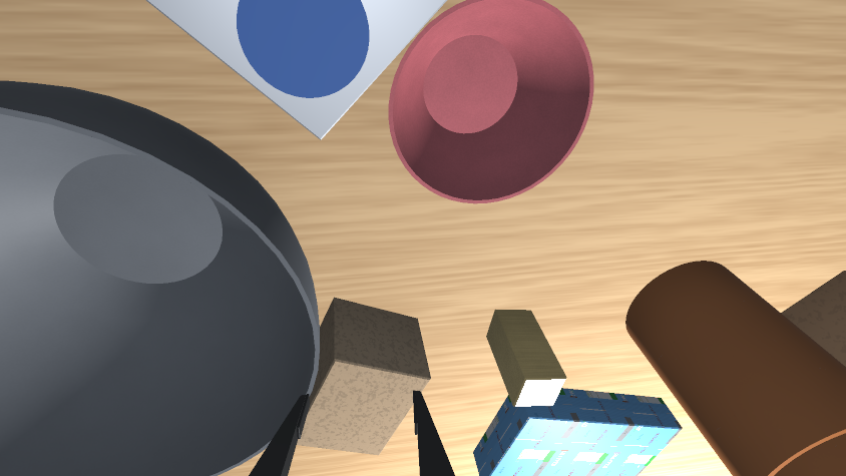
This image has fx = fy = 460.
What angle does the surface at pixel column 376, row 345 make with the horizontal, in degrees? 90
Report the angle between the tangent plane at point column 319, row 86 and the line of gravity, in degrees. 90
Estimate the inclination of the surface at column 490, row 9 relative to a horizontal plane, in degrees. 64
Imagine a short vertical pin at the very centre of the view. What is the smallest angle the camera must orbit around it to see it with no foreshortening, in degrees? 55
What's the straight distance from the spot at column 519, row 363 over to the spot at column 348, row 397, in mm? 98
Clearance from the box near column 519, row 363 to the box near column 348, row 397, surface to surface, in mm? 50
